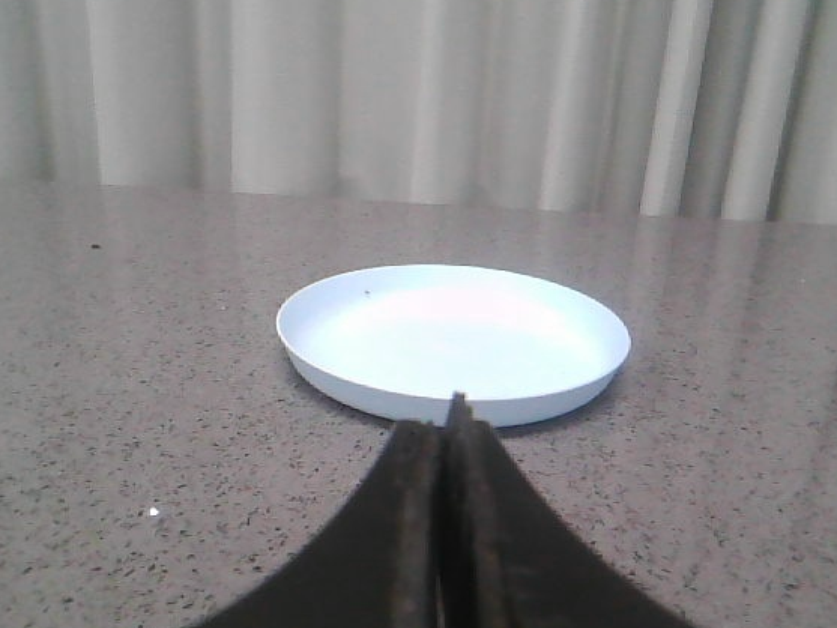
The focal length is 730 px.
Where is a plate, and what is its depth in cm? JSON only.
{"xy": [389, 338], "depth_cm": 41.1}
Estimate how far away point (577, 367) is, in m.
0.386
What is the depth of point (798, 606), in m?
0.232
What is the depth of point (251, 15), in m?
0.661
